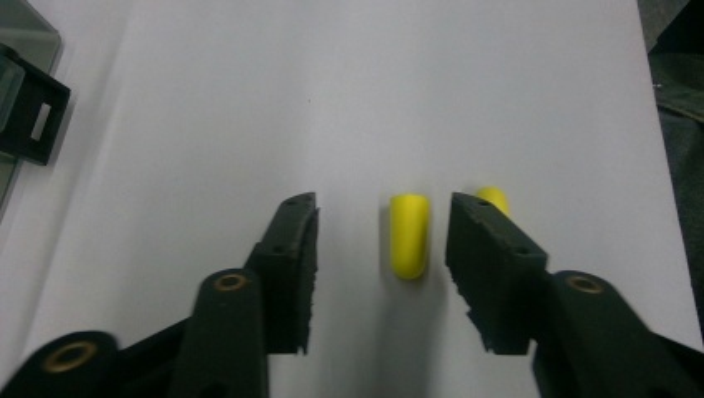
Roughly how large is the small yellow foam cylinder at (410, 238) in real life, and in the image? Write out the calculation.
Real size ≈ 2.5 cm
Edges: (410, 194), (410, 277)
Size in the image = 277 - 194 = 83 px
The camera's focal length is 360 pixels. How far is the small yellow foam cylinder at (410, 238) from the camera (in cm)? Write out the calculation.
Distance from the camera = focal length · real size / size in the image = 360 · 2.5 / 83 = 10.8 cm
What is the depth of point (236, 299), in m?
0.062
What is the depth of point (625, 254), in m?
0.121
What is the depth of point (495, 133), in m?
0.131
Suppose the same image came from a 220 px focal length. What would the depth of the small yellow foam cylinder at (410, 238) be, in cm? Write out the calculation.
Distance from the camera = focal length · real size / size in the image = 220 · 2.5 / 83 = 6.6 cm
